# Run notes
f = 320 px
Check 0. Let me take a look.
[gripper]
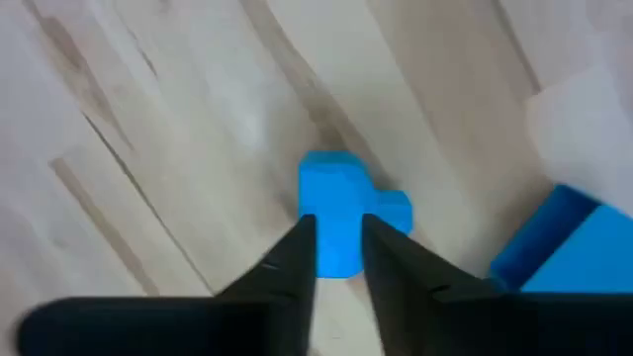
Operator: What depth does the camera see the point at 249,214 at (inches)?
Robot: 8.0 inches
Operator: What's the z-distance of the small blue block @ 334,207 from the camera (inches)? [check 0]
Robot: 5.6 inches
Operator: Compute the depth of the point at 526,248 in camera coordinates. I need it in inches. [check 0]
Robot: 6.7 inches
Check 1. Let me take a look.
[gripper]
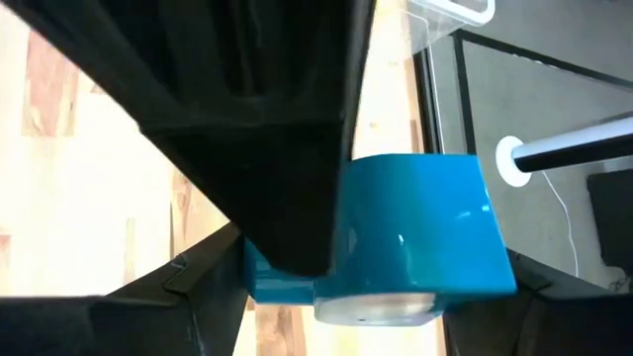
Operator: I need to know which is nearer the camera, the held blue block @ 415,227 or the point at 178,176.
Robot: the held blue block @ 415,227
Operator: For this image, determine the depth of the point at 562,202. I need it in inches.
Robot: 79.2 inches
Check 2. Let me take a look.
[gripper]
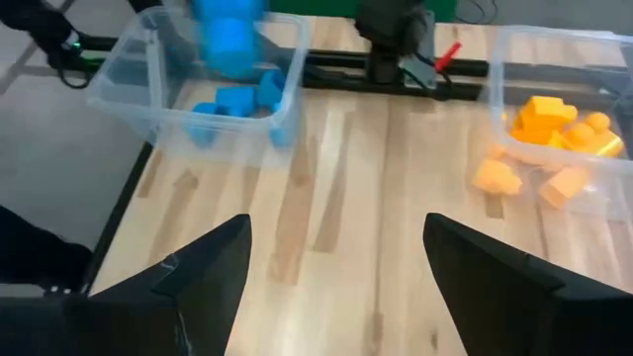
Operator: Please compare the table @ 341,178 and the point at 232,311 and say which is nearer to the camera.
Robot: the point at 232,311
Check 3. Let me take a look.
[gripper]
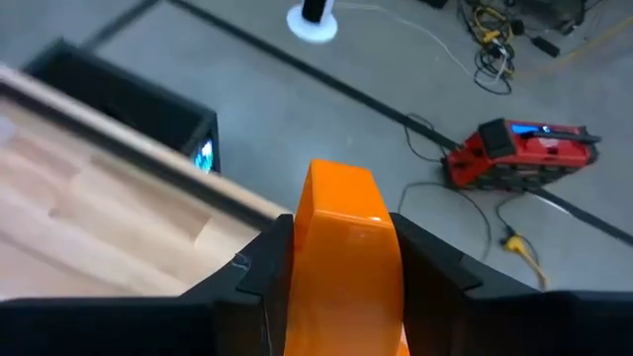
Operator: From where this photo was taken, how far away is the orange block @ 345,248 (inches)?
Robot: 3.4 inches
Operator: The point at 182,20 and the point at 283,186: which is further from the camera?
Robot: the point at 182,20
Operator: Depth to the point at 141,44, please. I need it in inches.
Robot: 61.2 inches
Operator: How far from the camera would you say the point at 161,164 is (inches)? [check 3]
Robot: 16.6 inches
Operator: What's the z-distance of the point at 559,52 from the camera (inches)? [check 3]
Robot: 89.7 inches
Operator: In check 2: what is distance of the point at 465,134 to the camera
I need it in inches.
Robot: 19.8 inches
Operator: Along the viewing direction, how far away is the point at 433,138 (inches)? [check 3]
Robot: 66.1 inches
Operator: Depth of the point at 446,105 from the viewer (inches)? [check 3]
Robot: 71.5 inches
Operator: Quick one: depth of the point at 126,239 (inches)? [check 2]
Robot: 18.0 inches
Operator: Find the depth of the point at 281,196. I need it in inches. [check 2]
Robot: 18.7 inches
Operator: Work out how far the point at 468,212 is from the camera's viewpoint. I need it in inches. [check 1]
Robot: 2.8 inches
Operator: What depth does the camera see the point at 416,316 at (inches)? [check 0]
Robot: 2.6 inches
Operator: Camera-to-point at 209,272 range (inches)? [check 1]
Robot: 2.6 inches
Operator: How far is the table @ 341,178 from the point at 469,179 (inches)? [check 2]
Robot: 7.3 inches
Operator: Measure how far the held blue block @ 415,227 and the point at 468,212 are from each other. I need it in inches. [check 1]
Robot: 0.5 inches
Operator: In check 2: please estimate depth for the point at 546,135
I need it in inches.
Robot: 17.4 inches
